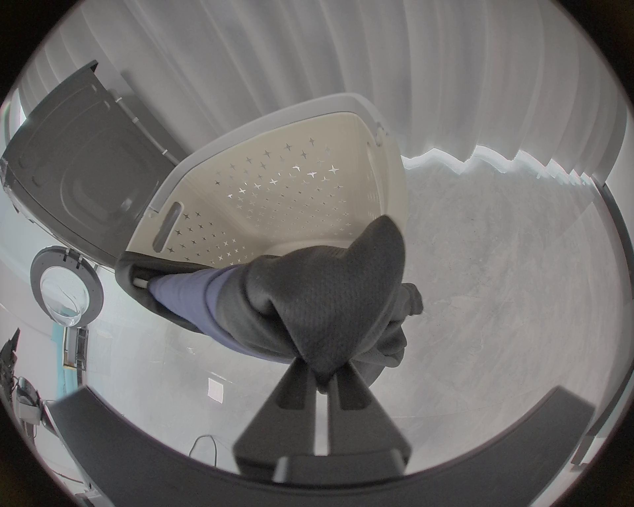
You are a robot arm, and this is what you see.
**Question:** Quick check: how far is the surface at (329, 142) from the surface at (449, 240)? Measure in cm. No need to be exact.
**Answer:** 39 cm.

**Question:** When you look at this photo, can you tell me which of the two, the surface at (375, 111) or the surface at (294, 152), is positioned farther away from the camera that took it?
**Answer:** The surface at (294, 152).

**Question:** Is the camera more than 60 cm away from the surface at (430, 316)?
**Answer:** No.

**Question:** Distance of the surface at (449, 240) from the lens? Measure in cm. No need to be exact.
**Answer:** 39 cm.

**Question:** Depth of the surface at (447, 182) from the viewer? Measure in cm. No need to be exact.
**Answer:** 47 cm.

